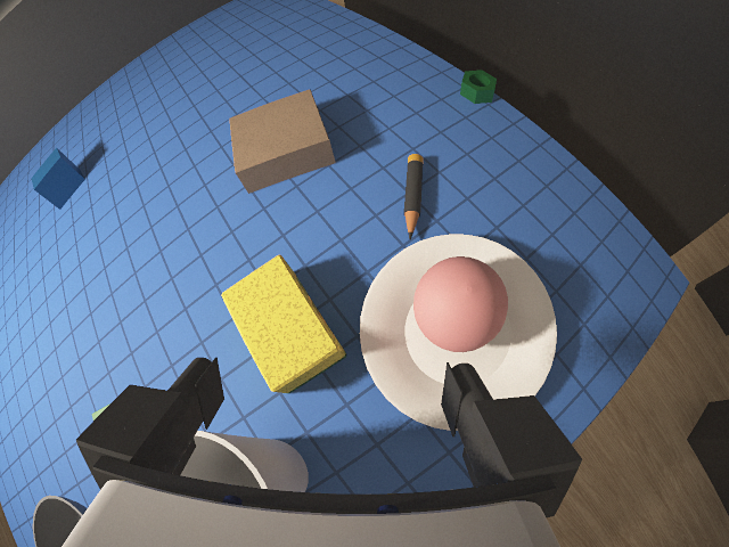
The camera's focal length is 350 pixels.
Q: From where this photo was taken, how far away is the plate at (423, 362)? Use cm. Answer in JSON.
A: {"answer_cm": 26.0}
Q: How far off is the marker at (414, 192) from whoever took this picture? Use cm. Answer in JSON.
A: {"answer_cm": 30.3}
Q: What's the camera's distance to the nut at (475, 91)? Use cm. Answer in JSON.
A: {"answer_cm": 34.1}
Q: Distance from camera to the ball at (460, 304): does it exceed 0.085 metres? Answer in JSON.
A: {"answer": true}
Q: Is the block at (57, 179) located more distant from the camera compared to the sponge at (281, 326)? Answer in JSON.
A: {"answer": true}
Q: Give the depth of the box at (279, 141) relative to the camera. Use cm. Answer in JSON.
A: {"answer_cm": 31.3}
